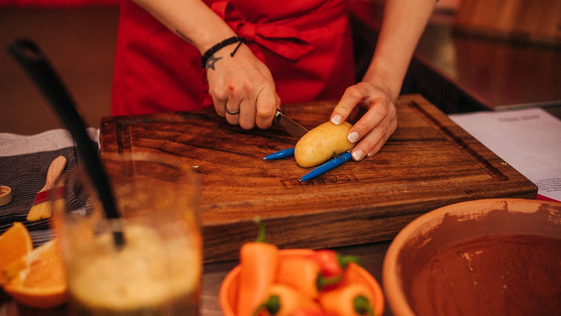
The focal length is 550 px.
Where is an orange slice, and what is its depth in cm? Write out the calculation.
Pixel: (39, 278)
Endpoints: (24, 305), (57, 242)
Apparent span = √((57 − 24)² + (305 − 242)²) = 71 px
Actual span ≈ 6.0 cm
Distance = focal length × actual span / apparent span = 550 × 6.0 / 71 = 46.5 cm
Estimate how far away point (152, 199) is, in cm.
44.6
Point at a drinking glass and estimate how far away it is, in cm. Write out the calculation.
Pixel: (145, 234)
Endpoints: (131, 154), (134, 314)
Apparent span = √((134 − 131)² + (314 − 154)²) = 160 px
Actual span ≈ 10.8 cm
Distance = focal length × actual span / apparent span = 550 × 10.8 / 160 = 37.1 cm
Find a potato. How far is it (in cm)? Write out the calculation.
Pixel: (322, 144)
Endpoints: (295, 158), (351, 126)
Apparent span = √((351 − 295)² + (158 − 126)²) = 64 px
Actual span ≈ 7.9 cm
Distance = focal length × actual span / apparent span = 550 × 7.9 / 64 = 67.9 cm
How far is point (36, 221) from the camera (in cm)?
55.6
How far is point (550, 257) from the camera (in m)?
0.550
